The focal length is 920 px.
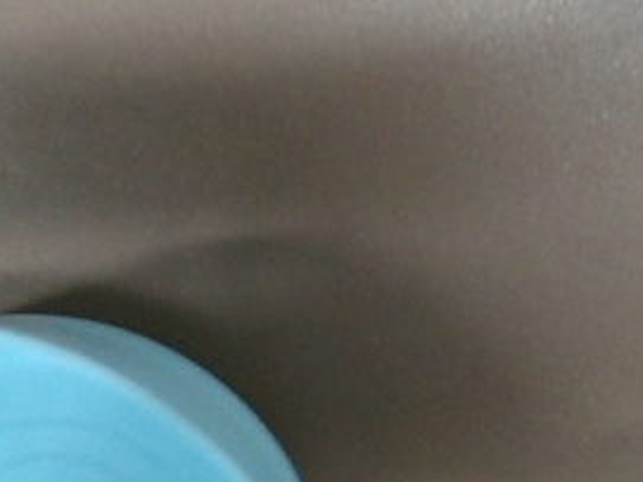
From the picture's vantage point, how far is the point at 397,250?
0.531 ft

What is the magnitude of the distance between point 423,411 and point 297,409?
0.023m

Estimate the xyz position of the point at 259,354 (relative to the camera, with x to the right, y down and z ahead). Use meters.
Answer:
(-0.011, 0.021, 0.168)

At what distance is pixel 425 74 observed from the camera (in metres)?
0.156

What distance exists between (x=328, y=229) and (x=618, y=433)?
0.065 meters

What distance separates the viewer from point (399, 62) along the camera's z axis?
0.155 metres

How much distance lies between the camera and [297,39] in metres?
0.156

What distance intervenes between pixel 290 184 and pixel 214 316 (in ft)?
0.091

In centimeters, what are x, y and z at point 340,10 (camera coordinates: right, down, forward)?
(0.3, -3.8, 15.5)

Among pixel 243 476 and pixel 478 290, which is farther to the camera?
pixel 478 290

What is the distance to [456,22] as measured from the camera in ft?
0.503

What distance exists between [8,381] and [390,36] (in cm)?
9.4

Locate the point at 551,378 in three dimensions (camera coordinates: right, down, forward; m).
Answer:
(0.042, 0.025, 0.163)

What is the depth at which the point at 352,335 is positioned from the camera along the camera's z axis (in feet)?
0.543

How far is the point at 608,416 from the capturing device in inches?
6.45

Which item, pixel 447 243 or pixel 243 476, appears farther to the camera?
pixel 447 243

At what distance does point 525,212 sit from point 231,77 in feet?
0.182

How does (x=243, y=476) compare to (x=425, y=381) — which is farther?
(x=425, y=381)

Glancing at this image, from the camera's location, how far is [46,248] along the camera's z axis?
167 mm

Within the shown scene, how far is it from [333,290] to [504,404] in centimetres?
3.8

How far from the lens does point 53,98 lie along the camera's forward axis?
16.2cm
